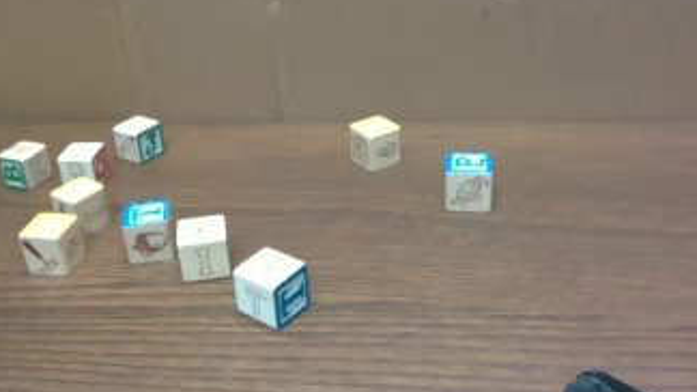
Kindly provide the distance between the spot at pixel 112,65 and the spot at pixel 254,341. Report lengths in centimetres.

Somewhere around 38.0 centimetres.

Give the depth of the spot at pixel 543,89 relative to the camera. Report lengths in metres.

The depth is 0.609 metres.

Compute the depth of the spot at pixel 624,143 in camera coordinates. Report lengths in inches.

It's about 22.7 inches away.

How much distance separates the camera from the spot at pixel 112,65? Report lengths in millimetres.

Roughly 651 millimetres from the viewpoint.

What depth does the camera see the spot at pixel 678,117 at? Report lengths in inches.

24.0 inches or so.

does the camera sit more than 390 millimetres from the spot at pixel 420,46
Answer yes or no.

Yes.

